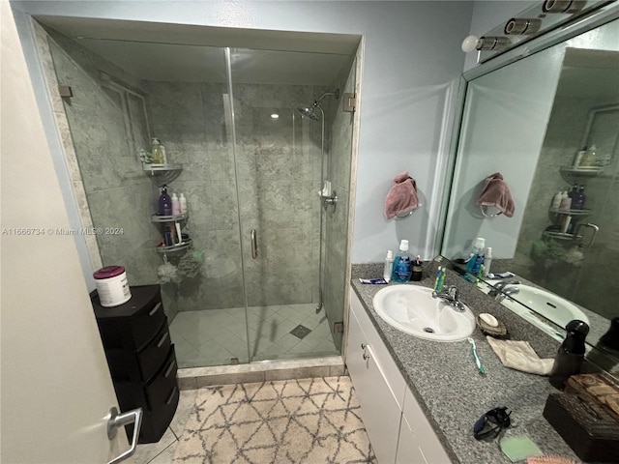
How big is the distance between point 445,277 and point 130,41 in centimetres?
221

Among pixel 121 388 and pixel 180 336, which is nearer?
pixel 121 388

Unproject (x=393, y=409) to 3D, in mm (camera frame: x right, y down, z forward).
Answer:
(340, 721, 990)

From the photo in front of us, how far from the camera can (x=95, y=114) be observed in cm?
146

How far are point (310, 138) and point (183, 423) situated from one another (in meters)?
2.24

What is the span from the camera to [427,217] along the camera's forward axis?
60.1 inches

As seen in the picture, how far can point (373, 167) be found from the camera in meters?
1.40

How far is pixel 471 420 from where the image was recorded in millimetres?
702

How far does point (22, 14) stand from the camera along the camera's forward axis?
1.08m

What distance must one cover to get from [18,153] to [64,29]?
135 centimetres

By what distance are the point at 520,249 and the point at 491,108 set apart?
0.70 meters

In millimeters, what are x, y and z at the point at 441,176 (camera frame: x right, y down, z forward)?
(788, -332, 1454)

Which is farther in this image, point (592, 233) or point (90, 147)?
point (90, 147)

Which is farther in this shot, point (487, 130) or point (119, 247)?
point (119, 247)

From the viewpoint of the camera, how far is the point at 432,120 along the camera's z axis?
1364 mm

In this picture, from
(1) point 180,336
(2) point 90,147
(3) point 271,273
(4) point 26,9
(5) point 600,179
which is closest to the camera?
(5) point 600,179

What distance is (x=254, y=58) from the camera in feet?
5.22

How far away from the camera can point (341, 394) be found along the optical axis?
1646 mm

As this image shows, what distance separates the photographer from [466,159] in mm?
1354

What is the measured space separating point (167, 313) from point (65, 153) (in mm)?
1389

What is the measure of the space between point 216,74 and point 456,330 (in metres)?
2.18

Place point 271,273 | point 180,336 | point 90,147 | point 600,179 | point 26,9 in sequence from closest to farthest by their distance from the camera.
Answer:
1. point 600,179
2. point 26,9
3. point 90,147
4. point 180,336
5. point 271,273

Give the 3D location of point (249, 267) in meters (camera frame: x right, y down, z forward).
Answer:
(-0.59, 0.34, 2.36)
